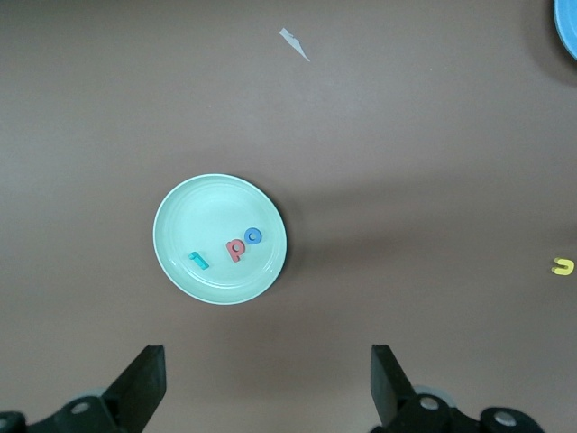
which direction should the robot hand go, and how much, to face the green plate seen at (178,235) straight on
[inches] About 6.4 in to the left and 0.2 in up.
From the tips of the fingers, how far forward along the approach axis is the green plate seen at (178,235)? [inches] Still 14.5 in.
